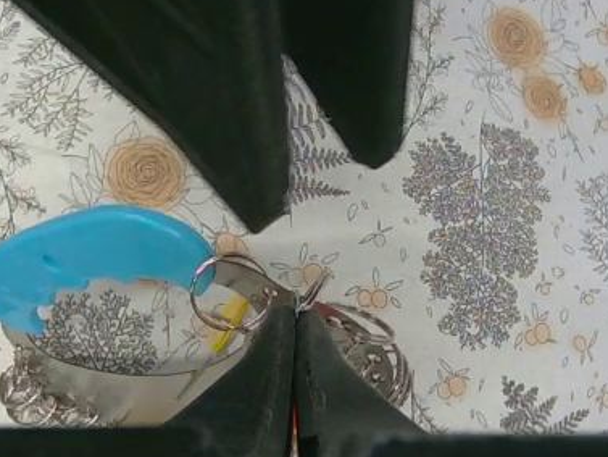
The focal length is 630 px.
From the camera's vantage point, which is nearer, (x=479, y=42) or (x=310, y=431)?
(x=310, y=431)

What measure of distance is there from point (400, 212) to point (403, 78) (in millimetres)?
200

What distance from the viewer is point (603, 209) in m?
0.37

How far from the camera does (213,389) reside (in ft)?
0.31

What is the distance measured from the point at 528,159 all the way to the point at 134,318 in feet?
0.78

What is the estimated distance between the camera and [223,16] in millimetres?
103

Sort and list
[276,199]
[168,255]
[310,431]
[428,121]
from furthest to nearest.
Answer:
[428,121], [168,255], [276,199], [310,431]

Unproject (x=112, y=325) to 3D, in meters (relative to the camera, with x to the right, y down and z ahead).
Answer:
(-0.090, 0.045, 0.293)

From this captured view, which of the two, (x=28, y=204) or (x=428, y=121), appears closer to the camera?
(x=28, y=204)

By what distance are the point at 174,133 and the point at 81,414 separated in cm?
20.1

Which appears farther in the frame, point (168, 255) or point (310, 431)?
point (168, 255)

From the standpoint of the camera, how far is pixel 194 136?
121mm

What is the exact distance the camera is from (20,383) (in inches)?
10.95

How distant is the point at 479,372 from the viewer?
33.0 cm

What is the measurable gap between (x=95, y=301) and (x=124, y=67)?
19.3 cm

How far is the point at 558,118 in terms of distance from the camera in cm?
37.9

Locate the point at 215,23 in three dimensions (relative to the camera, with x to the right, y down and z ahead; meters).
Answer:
(-0.015, -0.034, 0.104)

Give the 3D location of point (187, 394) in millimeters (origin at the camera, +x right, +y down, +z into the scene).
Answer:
(-54, 78, 292)

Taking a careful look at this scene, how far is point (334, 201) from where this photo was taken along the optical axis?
0.33 m

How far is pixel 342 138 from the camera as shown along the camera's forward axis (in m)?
0.16

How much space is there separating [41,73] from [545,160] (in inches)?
11.03

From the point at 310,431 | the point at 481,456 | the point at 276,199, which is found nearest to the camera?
the point at 481,456

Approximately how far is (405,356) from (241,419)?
251 mm
